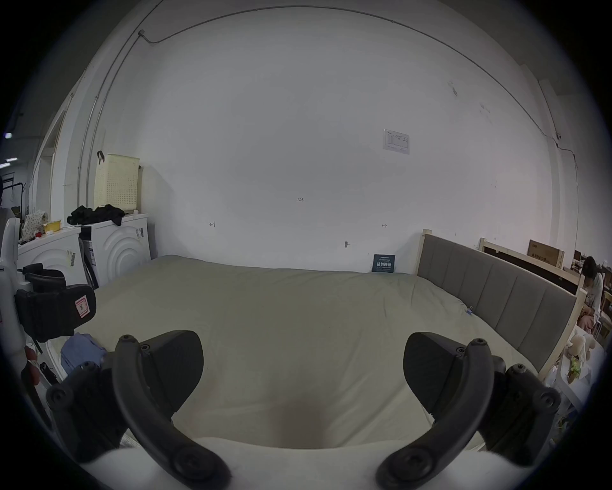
Does the point at (x=200, y=174) fall at a range of less than 2.1 m from the camera? Yes.
nearer the camera? the point at (x=277, y=309) or the point at (x=440, y=246) The point at (x=277, y=309).
Is the separation between the point at (x=440, y=277) and the camera under 0.4 m? No.
Where along the depth axis is the point at (x=418, y=366), counting from the camera? 0.063 m.
